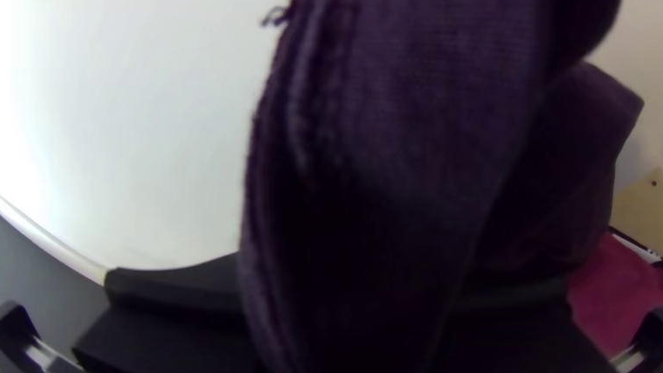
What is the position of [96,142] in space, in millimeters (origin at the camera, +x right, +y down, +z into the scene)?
(-370, -58, 356)

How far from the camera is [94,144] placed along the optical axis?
0.362m

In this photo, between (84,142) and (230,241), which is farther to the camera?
(230,241)

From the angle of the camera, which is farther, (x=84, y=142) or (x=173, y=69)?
(x=84, y=142)

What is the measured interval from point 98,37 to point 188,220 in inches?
14.34

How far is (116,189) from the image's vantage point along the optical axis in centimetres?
46.1

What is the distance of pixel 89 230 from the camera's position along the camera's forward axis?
670 mm

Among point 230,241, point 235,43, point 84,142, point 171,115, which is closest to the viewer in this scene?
point 235,43

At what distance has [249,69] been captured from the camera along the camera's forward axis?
26.2 centimetres

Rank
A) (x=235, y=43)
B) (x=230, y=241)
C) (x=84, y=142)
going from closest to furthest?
1. (x=235, y=43)
2. (x=84, y=142)
3. (x=230, y=241)

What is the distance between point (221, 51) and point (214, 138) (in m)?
0.120

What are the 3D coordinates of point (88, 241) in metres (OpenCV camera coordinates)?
(-0.822, 0.212, 0.751)

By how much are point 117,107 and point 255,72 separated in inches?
8.14

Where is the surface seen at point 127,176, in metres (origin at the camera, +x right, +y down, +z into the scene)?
(-0.346, -0.008, 0.421)

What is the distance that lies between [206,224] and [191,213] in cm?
3.9

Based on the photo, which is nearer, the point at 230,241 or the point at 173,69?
the point at 173,69

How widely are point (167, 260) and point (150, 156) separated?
465mm

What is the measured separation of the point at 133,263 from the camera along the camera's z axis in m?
0.818

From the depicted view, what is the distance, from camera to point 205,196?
0.441 meters

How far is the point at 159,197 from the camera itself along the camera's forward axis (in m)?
0.463

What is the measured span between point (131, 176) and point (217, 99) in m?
0.262

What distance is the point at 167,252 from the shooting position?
0.671 meters

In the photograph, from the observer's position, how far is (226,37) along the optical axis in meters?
0.235
